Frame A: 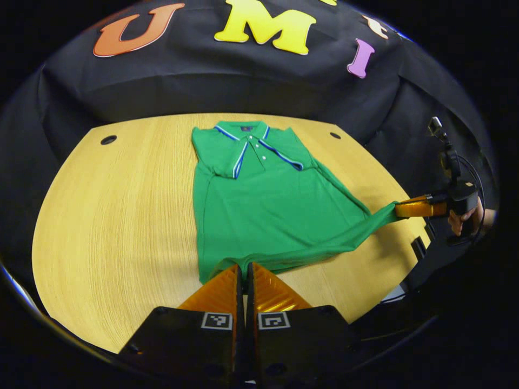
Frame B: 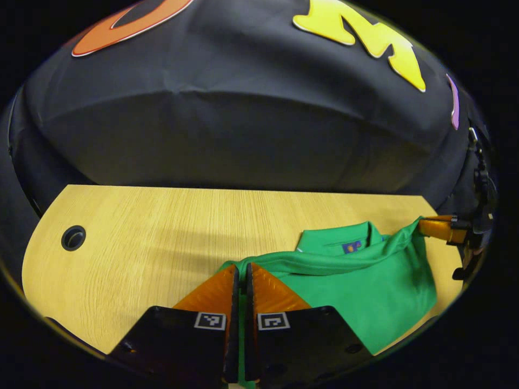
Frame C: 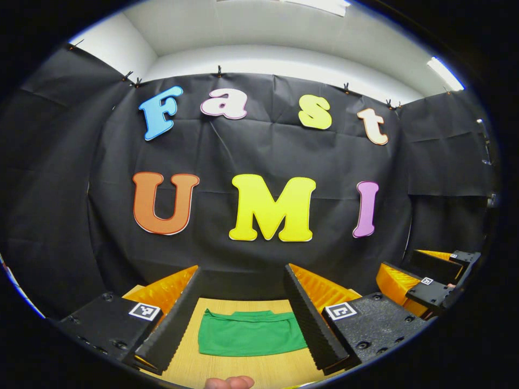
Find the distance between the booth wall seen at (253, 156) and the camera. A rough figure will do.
about 691 mm
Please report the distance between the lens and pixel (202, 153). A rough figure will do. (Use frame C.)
about 667 mm
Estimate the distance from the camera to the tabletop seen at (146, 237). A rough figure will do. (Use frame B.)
about 168 mm
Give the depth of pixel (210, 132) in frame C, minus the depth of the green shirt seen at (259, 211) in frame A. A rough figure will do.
393 mm
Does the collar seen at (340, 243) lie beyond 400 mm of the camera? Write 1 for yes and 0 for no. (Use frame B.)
0
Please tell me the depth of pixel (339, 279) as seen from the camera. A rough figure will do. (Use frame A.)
about 223 mm
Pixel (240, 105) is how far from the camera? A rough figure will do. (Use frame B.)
about 194 mm
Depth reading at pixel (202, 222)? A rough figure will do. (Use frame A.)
about 243 mm
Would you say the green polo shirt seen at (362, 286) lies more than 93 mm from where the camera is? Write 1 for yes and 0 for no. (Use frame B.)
1
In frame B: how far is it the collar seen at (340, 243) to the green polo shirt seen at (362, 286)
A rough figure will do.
about 80 mm
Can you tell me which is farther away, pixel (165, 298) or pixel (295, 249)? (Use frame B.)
pixel (295, 249)
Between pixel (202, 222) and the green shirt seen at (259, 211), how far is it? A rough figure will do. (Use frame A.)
about 95 mm
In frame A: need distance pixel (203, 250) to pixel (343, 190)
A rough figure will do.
about 320 mm
